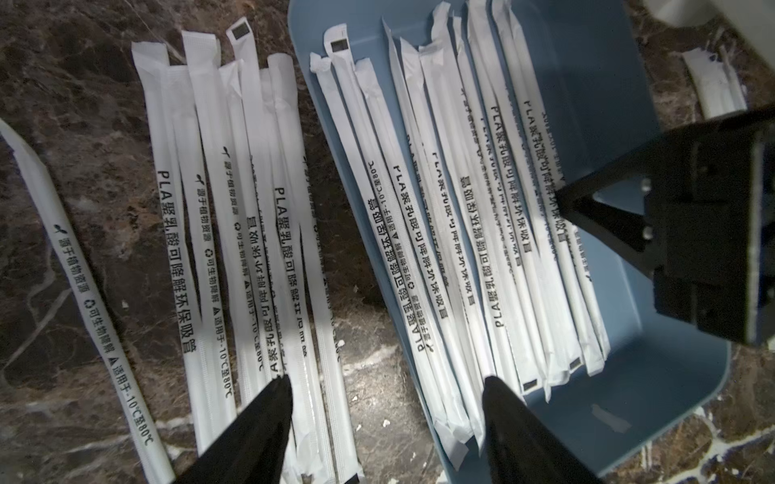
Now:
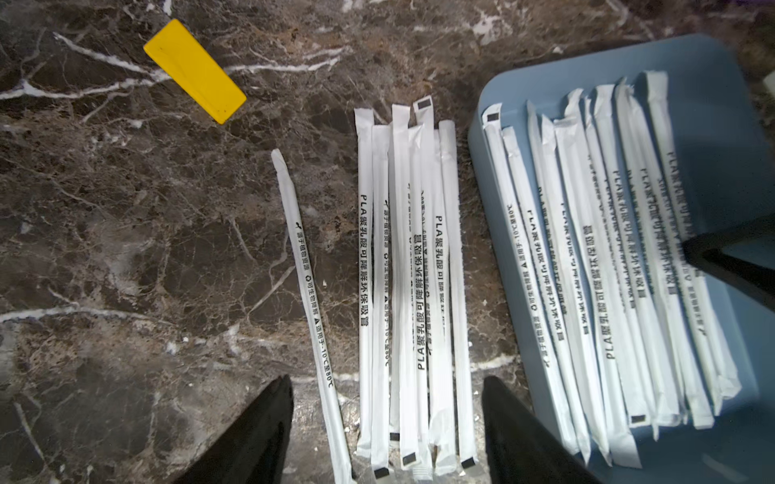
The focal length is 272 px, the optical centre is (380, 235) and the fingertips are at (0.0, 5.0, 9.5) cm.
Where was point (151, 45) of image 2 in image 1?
out of view
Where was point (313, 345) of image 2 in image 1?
[118, 393]
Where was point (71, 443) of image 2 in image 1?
out of view
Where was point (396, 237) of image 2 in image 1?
[218, 225]
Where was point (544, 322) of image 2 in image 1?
[425, 300]
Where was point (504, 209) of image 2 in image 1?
[362, 169]
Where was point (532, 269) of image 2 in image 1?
[406, 239]
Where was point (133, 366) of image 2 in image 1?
out of view
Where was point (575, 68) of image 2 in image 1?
out of view
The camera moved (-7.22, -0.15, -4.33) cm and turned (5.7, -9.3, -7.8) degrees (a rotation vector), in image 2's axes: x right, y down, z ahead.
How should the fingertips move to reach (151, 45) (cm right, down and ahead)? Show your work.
In image 1: out of view, so can't triangulate
Depth ≈ 17.5 cm
Right of the camera ≈ -14.8 cm
Down from the camera ≈ -11.5 cm
From the fingertips = (right, down, depth) - fingertips = (-14.8, -11.5, 17.5) - (0.0, 5.0, 9.5) = (-14.8, -16.5, 8.0) cm
Between the fingers? no
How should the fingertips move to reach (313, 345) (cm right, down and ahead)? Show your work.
In image 1: (118, 393)
Lens distortion: small
Without the rotation = (118, 393) rotated by (-5.7, 9.3, 7.8) degrees = (163, 374)
Disparity in x = 163 - 313 = -150 px
Pixels from centre = 163 - 380 = -217 px
Depth = (focal length × move right - pixels from centre × move ahead) / disparity = (272 × (-7.22) - (-217) × (-4.33)) / (-150) = (-1963.84 - 939.61) / (-150) = -2903.45 / (-150) = 19.4 cm
Right of the camera ≈ -4.8 cm
Down from the camera ≈ 7.3 cm
From the fingertips = (right, down, depth) - fingertips = (-4.8, 7.3, 19.4) - (0.0, 5.0, 9.5) = (-4.8, 2.3, 9.9) cm
Between the fingers? no
